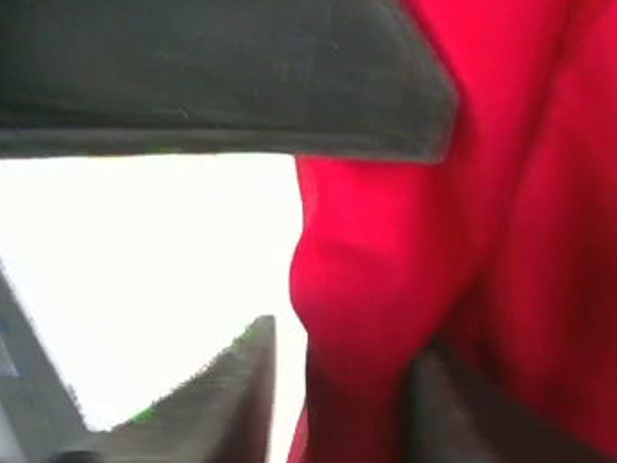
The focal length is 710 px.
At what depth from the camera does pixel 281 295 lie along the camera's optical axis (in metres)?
0.19

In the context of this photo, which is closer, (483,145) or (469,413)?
(469,413)

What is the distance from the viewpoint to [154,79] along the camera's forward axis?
92mm

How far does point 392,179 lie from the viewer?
0.11m

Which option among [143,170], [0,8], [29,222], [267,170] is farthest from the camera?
[29,222]

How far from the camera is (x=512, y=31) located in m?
0.10

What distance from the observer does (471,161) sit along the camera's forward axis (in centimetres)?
11.2

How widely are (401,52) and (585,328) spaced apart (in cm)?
5.7

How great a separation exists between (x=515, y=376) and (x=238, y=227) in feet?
0.30

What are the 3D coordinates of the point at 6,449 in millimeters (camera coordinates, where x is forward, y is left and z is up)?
(397, 168, -122)

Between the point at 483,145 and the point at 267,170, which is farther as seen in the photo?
the point at 267,170

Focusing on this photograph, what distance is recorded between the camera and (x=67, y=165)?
263mm

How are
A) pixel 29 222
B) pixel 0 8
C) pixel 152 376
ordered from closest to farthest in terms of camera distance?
pixel 0 8, pixel 152 376, pixel 29 222

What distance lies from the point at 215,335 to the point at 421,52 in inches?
5.26

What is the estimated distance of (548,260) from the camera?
11.9cm

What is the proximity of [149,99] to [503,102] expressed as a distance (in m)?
0.05

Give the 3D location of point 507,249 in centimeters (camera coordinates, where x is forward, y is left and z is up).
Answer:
(12.3, -3.5, -0.3)

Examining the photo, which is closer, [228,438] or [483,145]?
[228,438]

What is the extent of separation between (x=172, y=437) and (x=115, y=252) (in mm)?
175

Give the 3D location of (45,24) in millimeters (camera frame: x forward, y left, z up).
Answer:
(85, 31, 25)

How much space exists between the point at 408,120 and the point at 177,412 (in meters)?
0.05

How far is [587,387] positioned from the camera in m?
0.12

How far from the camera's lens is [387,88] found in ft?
0.33
